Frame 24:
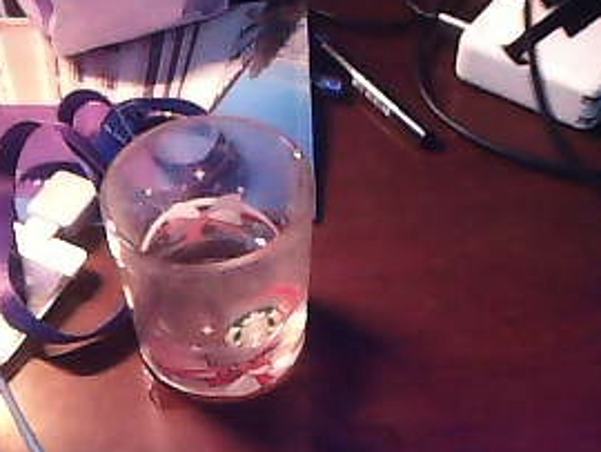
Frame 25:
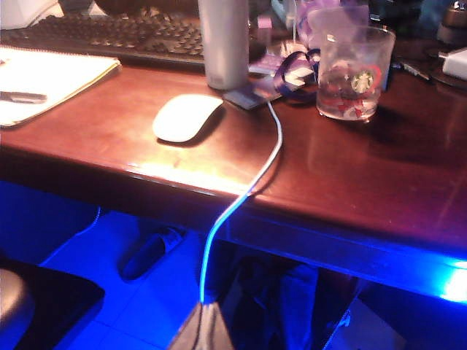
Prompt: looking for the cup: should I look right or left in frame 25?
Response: right

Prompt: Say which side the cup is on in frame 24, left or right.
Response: left

